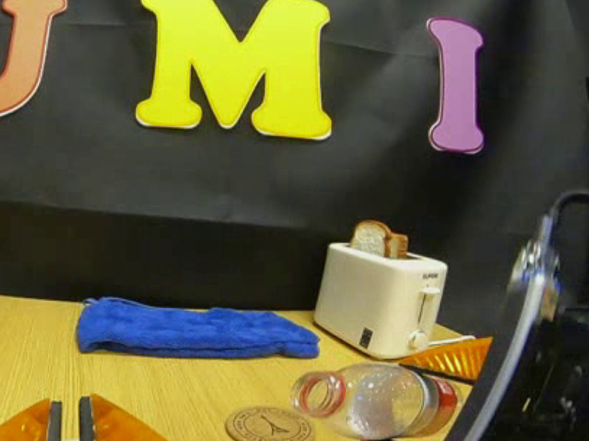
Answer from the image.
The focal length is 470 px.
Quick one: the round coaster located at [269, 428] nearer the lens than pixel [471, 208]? Yes.
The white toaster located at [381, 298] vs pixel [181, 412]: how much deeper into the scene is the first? ~24.0cm.
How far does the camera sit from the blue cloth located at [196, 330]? ~58.9cm.
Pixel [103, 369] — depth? ~46.2cm.
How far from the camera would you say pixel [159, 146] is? ~70.8cm.
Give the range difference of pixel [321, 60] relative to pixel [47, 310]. ~19.0cm.
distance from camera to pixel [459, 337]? ~80.0cm.
